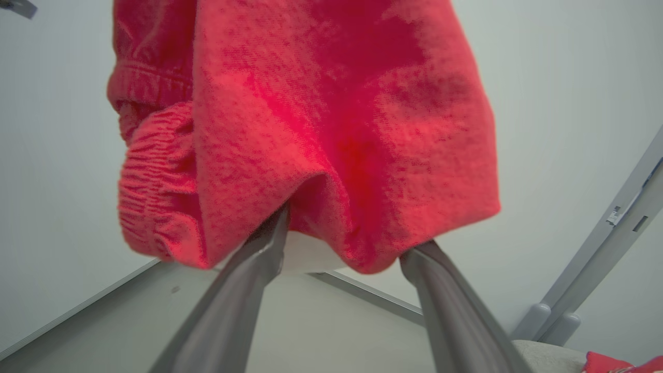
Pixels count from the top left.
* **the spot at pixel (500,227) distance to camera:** 559 millimetres
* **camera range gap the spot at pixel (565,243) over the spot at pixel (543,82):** 76 millimetres
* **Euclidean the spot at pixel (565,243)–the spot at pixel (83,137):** 977 millimetres
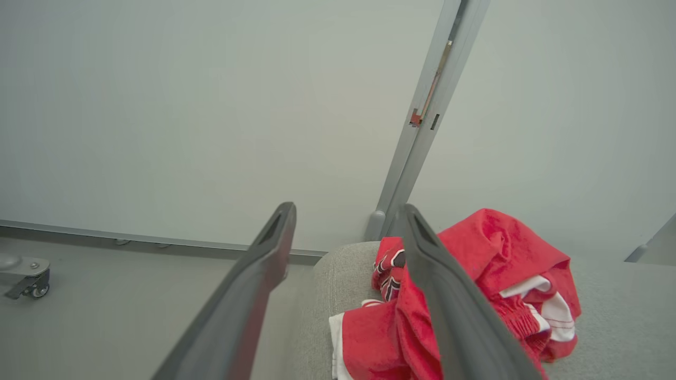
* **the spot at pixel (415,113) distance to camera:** 558 millimetres
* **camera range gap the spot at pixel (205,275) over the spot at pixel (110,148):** 148 millimetres
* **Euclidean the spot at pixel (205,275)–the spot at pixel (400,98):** 649 millimetres
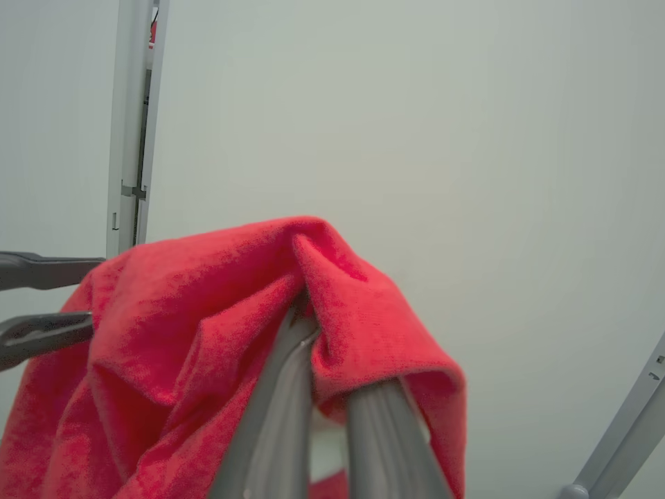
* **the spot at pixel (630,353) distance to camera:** 532 millimetres
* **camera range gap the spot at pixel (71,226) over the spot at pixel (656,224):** 74 millimetres
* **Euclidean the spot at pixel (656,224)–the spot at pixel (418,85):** 395 millimetres
